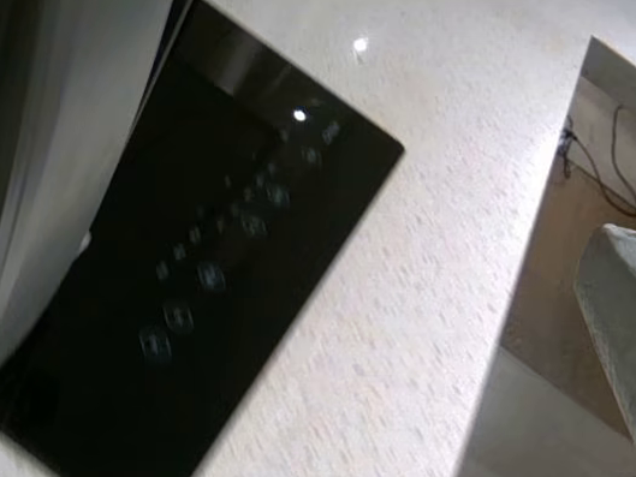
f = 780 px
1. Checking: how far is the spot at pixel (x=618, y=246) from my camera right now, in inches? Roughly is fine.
about 5 in
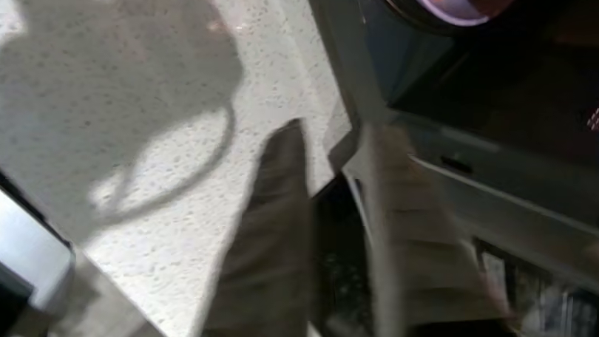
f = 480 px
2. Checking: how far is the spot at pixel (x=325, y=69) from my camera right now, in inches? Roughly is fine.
about 14 in
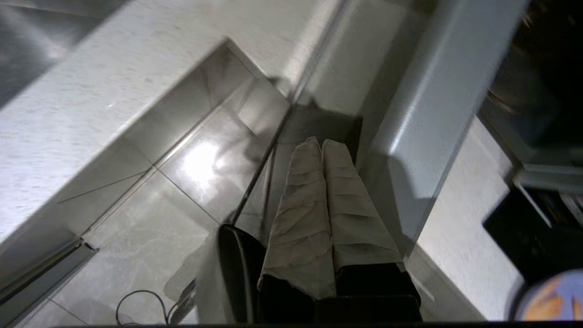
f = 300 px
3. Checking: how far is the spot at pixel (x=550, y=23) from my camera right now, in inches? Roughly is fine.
about 16 in
